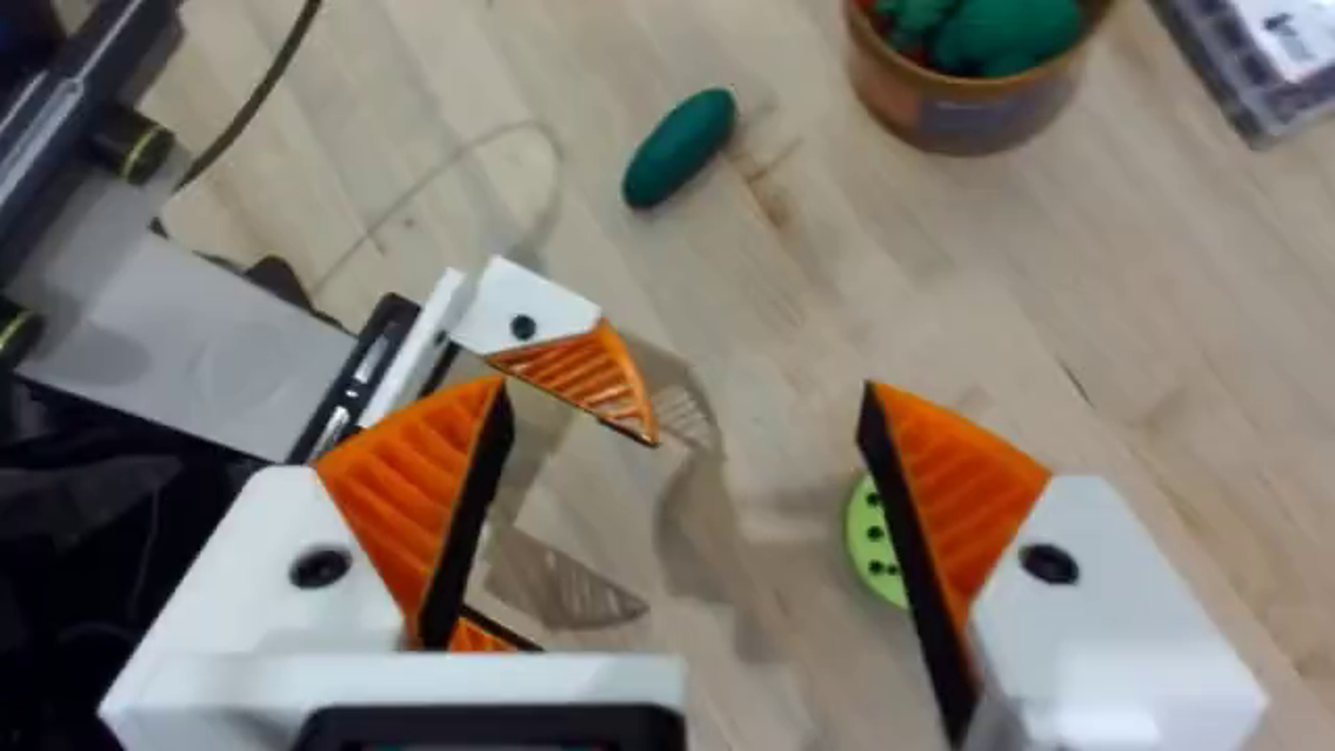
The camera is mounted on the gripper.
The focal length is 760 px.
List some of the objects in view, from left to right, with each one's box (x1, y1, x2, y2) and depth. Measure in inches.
green oval object: [622, 88, 736, 209]; 18.3 in
brown bowl: [843, 0, 1114, 154]; 16.3 in
green oval object: [845, 476, 909, 609]; 17.1 in

